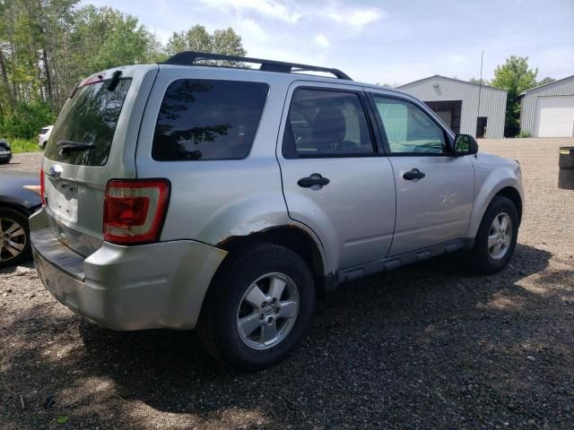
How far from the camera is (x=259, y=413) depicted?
2570 mm

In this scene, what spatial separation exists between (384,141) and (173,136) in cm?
182

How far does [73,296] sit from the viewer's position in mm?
2629

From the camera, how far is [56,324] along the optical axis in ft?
12.2

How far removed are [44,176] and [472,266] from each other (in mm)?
4043

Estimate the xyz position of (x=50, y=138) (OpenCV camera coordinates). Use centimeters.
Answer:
(-176, -57, 341)

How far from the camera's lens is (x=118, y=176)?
7.91 feet

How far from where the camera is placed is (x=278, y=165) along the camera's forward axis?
9.60 ft

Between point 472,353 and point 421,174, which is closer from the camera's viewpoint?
point 472,353

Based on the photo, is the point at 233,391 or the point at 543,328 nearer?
the point at 233,391

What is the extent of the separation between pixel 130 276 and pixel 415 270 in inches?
137

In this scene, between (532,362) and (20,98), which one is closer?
(532,362)

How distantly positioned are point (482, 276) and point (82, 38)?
59.8 meters

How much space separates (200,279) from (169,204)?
0.46m

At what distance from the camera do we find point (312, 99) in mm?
3309

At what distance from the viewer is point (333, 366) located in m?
3.05

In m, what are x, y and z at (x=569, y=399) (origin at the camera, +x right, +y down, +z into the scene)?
(1.64, 1.07, 2.66)

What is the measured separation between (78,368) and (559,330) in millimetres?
3555

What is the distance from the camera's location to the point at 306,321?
3.16m

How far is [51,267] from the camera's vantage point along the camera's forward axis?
287cm

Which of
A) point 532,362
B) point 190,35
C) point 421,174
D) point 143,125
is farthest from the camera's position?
point 190,35

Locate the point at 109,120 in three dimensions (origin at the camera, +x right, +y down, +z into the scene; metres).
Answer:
(-1.03, -0.55, 2.66)

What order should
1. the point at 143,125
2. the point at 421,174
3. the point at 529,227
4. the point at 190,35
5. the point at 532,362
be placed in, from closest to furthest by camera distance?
the point at 143,125 → the point at 532,362 → the point at 421,174 → the point at 529,227 → the point at 190,35
